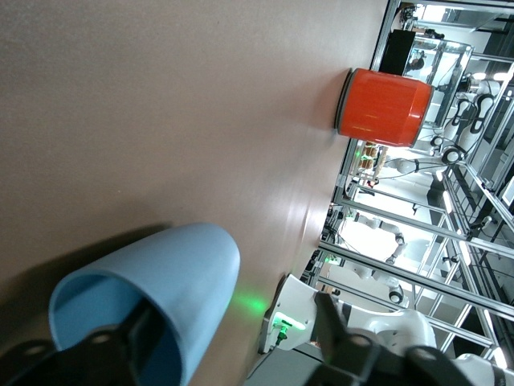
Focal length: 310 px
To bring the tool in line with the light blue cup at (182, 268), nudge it left.
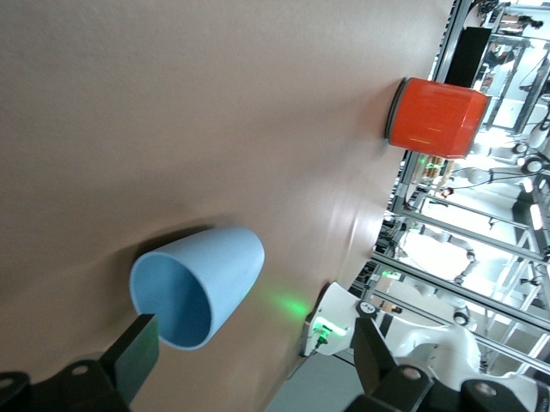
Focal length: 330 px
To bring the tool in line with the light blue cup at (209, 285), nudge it left.
